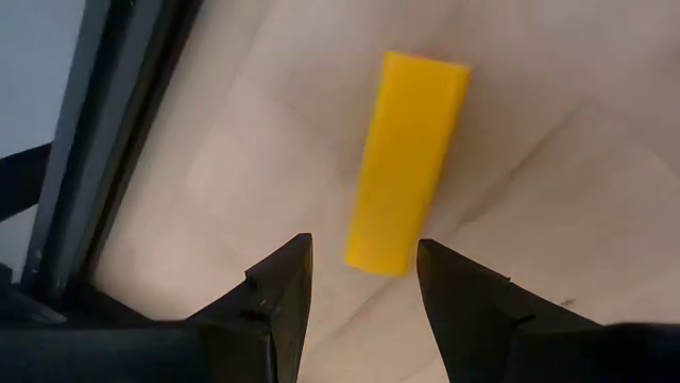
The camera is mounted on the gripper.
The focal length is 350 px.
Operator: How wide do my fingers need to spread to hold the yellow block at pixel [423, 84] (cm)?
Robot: 2.3cm
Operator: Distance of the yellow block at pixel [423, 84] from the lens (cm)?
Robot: 9.3cm
